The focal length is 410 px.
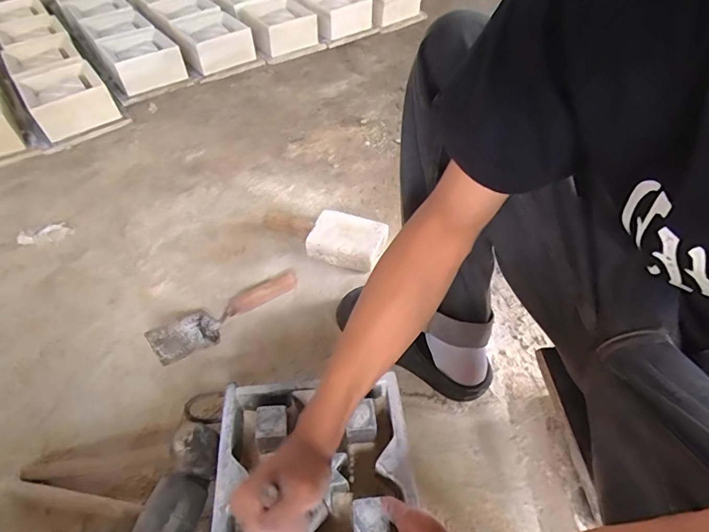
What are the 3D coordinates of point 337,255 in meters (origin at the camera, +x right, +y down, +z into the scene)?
(-0.033, -0.021, 0.797)

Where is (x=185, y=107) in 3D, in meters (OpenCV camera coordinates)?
(-0.510, -0.477, 1.238)

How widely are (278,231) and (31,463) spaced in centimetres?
53.9

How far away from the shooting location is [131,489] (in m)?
0.584

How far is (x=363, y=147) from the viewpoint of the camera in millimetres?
1142

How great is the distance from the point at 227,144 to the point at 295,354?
2.240 ft

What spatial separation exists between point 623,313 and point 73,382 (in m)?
0.792

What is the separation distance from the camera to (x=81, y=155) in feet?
3.552

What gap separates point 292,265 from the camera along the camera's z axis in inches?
32.31

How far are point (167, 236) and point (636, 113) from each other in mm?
855

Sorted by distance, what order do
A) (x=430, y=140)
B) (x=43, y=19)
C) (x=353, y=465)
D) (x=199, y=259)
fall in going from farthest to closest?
(x=43, y=19) > (x=199, y=259) > (x=353, y=465) > (x=430, y=140)

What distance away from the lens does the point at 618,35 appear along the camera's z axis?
210mm

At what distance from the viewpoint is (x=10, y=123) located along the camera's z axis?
41.20 inches

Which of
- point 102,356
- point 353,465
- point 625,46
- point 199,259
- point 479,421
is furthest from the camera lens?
point 199,259

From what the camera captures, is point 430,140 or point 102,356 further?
point 102,356

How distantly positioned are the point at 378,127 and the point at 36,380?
999 mm

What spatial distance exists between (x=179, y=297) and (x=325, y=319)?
0.906 ft

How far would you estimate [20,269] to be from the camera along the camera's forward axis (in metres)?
0.835

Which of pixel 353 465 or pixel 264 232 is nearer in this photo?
pixel 353 465

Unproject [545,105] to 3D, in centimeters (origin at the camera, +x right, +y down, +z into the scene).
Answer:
(12.6, -10.6, 27.2)

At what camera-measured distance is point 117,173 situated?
1.044 meters

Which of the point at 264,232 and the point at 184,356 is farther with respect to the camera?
the point at 264,232

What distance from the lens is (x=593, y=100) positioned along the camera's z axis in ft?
0.786
